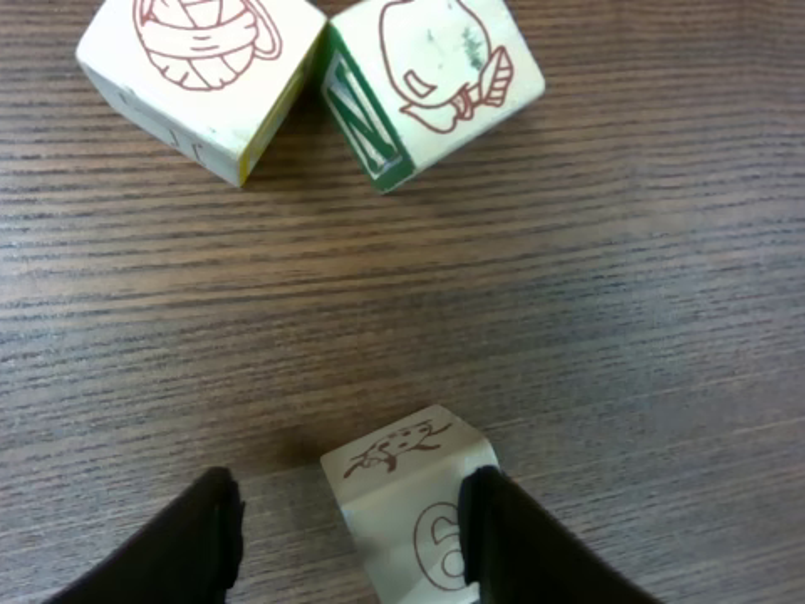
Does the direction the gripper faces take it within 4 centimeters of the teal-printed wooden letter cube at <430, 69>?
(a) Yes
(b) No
b
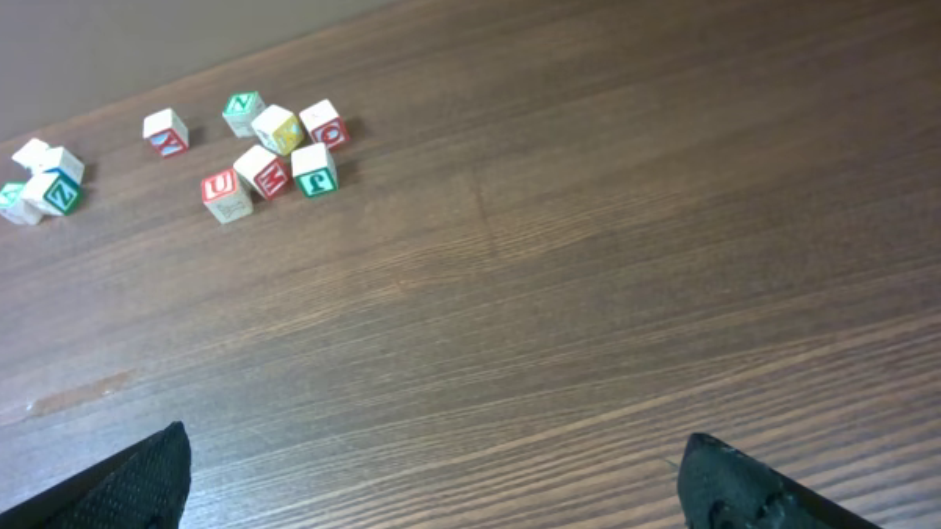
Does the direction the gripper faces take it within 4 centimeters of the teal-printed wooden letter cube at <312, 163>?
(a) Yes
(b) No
b
